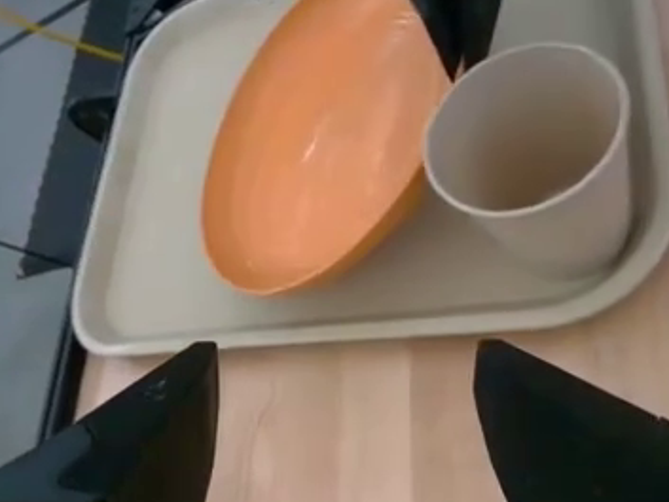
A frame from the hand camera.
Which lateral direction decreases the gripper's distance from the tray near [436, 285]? Right.
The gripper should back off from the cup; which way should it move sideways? Left.
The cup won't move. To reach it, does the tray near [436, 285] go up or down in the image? Up.
